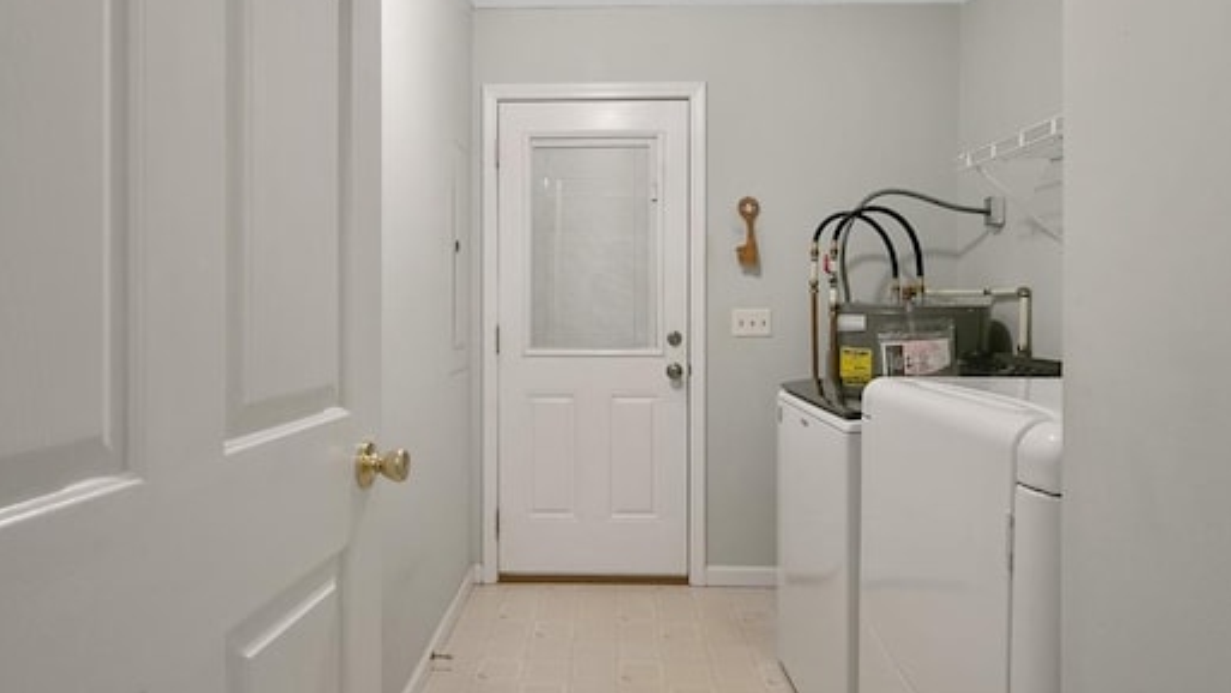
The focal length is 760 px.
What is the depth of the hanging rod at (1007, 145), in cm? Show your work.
Edges: (958, 157), (1062, 141)
Real size ≈ 31.8 cm
Size in the image = sqrt((1062 - 958)^2 + (157 - 141)^2) = 105 px
Distance from the camera = focal length * real size / size in the image = 760 * 31.8 / 105 = 230.2 cm
